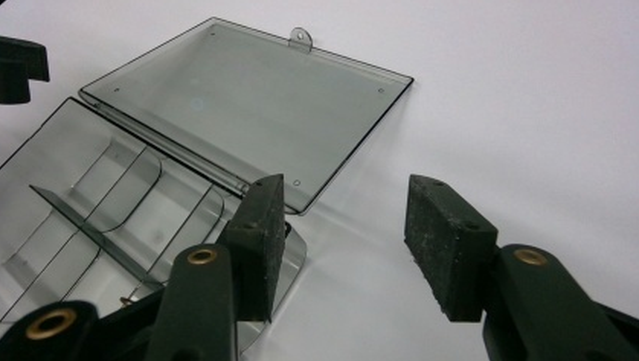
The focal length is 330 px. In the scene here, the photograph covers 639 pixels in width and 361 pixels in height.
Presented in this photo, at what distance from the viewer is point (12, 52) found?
204 millimetres

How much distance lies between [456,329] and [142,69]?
0.295m

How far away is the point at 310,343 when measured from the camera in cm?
16.3

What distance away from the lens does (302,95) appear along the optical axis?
0.750ft

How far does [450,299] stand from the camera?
2.96 inches

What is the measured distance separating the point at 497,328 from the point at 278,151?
167 mm

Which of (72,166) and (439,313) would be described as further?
(72,166)

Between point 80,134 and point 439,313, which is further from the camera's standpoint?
point 80,134

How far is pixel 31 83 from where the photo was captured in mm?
302

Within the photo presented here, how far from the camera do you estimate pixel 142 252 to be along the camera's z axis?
0.202 meters

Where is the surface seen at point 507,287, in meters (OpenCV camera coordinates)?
(0.036, 0.020, 0.063)

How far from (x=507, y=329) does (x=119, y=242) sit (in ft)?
0.716

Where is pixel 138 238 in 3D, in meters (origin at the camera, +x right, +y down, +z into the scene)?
(-0.114, 0.036, 0.207)

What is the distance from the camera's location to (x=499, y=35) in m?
0.215

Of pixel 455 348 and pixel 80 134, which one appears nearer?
pixel 455 348

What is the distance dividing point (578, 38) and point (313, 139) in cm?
17.5

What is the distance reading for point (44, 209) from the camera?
0.233 metres

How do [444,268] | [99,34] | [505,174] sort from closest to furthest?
[444,268] → [505,174] → [99,34]

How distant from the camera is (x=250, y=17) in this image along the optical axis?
275 millimetres

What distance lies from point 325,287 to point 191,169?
0.091 metres

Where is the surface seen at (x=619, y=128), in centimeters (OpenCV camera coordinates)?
(15.9, -2.7, 17.5)

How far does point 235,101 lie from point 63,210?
130mm

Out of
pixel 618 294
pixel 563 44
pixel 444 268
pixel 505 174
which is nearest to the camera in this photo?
pixel 444 268
